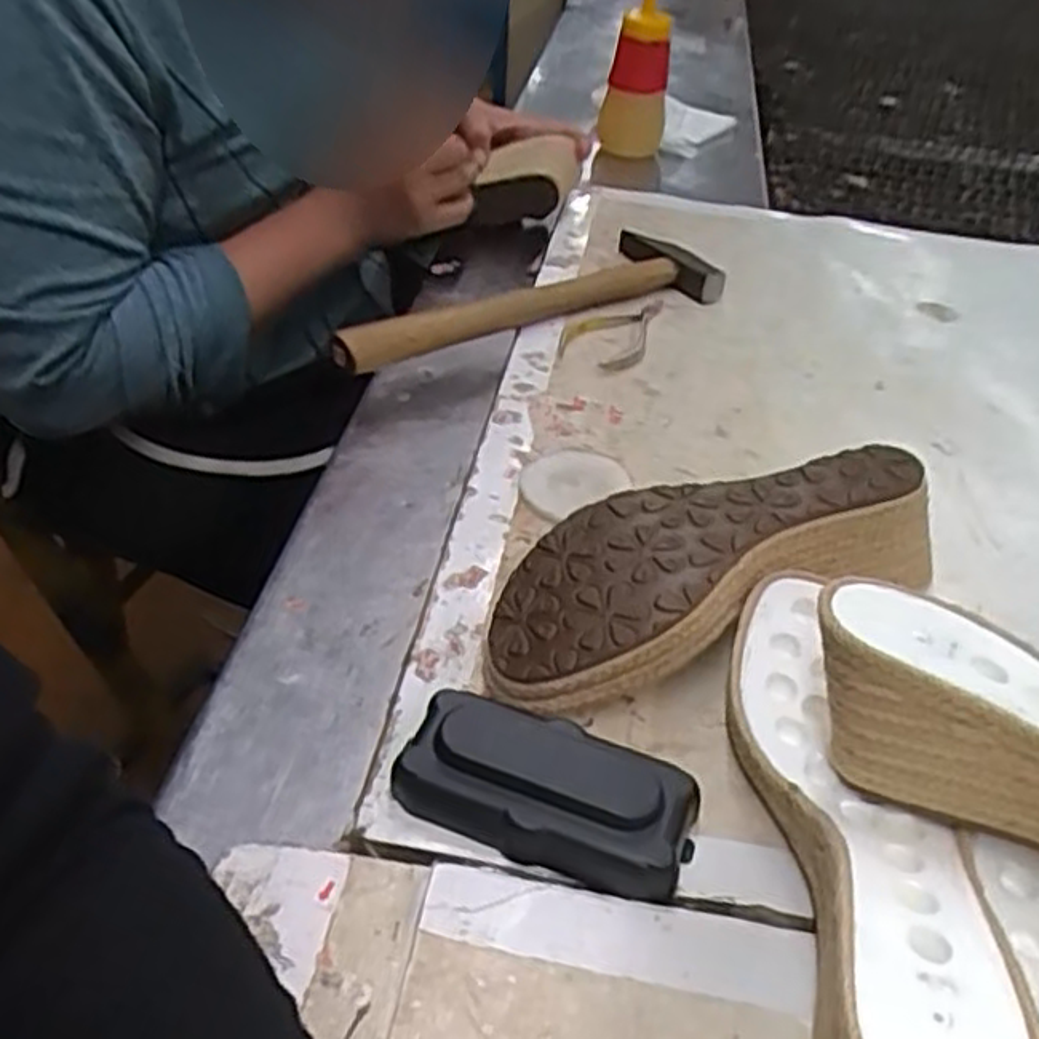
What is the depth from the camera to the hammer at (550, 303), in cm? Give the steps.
Edges: (332, 349), (720, 269)
Real size across the line of sight ≈ 26.2 cm
Size in pixels = √((720 − 332)² + (349 − 269)²) = 396 px
Focal length ≈ 980 px
Distance from the camera = focal length × real size / size in pixels = 980 × 26.2 / 396 = 64.8 cm
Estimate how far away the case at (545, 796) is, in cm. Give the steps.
Edges: (409, 741), (691, 858)
Real size across the line of sight ≈ 11.3 cm
Size in pixels = √((691 − 409)² + (858 − 741)²) = 305 px
Distance from the camera = focal length × real size / size in pixels = 980 × 11.3 / 305 = 36.3 cm
